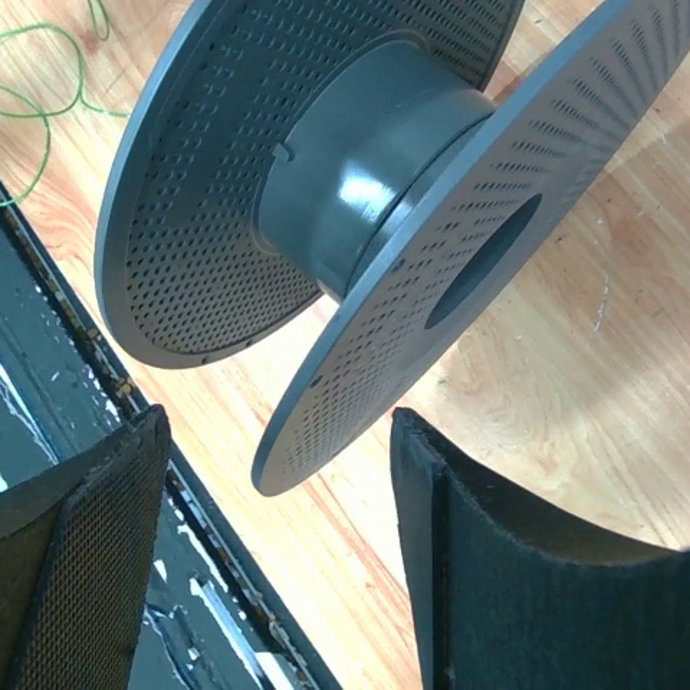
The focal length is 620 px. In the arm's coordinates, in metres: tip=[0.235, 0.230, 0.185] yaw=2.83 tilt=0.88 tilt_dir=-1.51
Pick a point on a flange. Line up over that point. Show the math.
Flange: at (327, 171)
Where the gripper would land: (435, 358)
Gap right in the image ≈ 0.004 m
Gap up in the image ≈ 0.063 m
Image right, in the arm's axes = (cos(yaw), sin(yaw)) = (cos(2.83), sin(2.83)) = (-0.952, 0.307)
Image up, in the arm's axes = (-sin(yaw), cos(yaw)) = (-0.307, -0.952)
Move = gap right · image right + gap up · image up = 0.004 · (-0.952, 0.307) + 0.063 · (-0.307, -0.952) = (-0.023, -0.059) m
Goal = tip + move = (0.235, 0.230) + (-0.023, -0.059) = (0.212, 0.171) m
Length of the move = √((-0.023)² + (-0.059)²) = 0.063 m
Lined up to begin with (within 0.02 m)? 0.063 ≥ 0.02, so no
